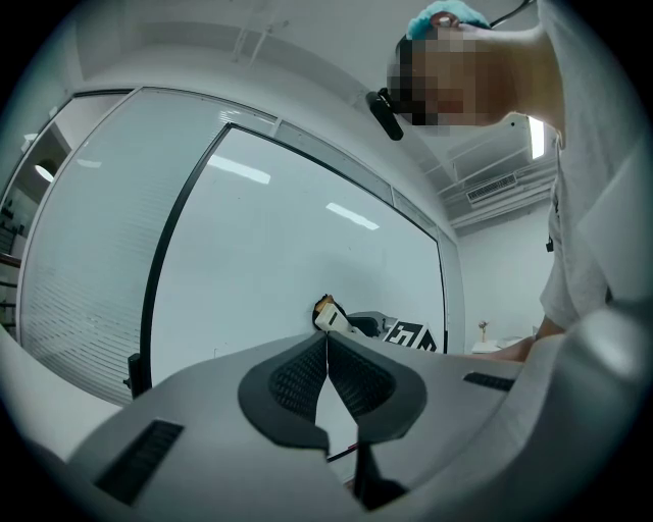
Point (243,291) is it farther from camera than point (409,134)? True or false?
false

Depth to point (321,206), please. I need it in cm. No need to be exact. Answer in a sentence.
In this image, the depth of point (321,206) is roughly 40 centimetres.

Say whether point (411,270) is located less than 100 centimetres from the camera that shot this. True or false?
true

How far off is point (458,349) from whoever took this picture? I need it in cm. No need to be exact. Answer in a sentence.
The distance from the camera to point (458,349) is 179 centimetres.

